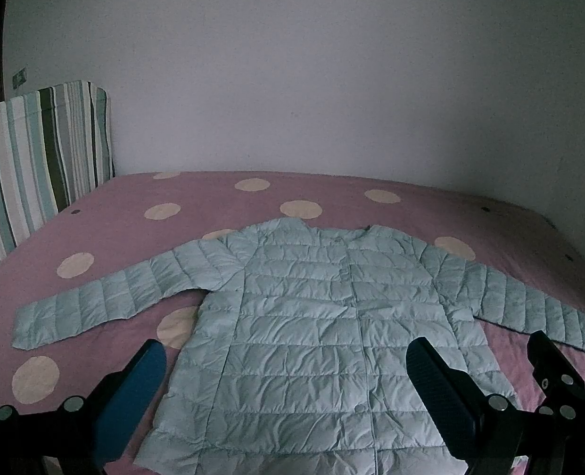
Could you estimate how far pixel (243,194) is from the camera (centimeters)? Reply in plain English. The camera sees pixel (243,194) at a depth of 83.3 centimetres.
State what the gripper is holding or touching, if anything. The gripper doesn't appear to be holding anything.
How far apart, point to point, are the bed located at (334,192) and the light blue quilted puffer jacket located at (306,334) (centimeters)? Reply in plain English. The distance from the bed located at (334,192) to the light blue quilted puffer jacket located at (306,334) is 55.5 centimetres.
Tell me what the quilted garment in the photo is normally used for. It is worn on the upper body to keep warm.
Range to the bed located at (334,192) (centimeters)? Reply in plain English. From where the picture was taken, the bed located at (334,192) is about 85.7 centimetres away.
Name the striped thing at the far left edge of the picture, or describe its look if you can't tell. striped fabric, possibly a curtain
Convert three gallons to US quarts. 12 quarts
